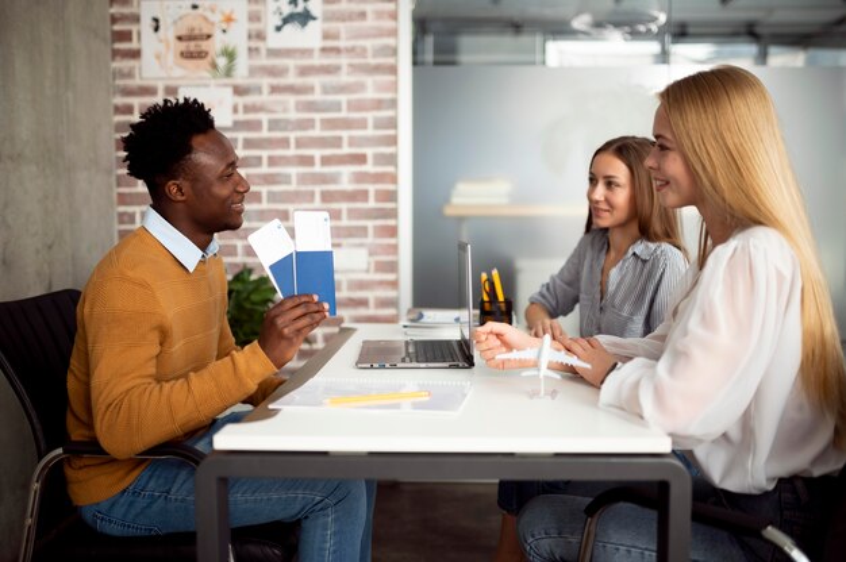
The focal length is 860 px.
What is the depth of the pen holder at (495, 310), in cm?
249.4
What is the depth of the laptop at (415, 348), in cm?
213.3
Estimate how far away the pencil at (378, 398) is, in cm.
153.8
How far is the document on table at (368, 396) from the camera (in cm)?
157.2
